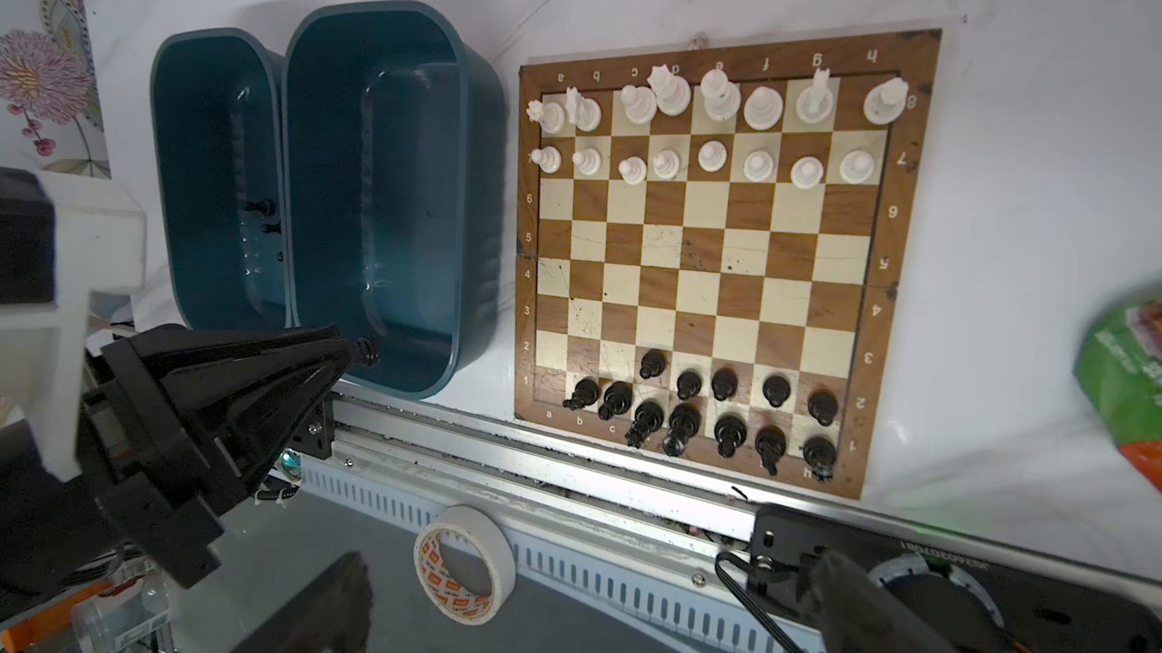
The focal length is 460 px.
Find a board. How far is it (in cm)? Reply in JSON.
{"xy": [715, 269], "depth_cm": 28.0}
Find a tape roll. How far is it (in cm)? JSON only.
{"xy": [471, 608], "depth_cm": 40.8}
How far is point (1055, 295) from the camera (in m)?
0.232
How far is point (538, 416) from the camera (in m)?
0.349
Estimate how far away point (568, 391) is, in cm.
33.5
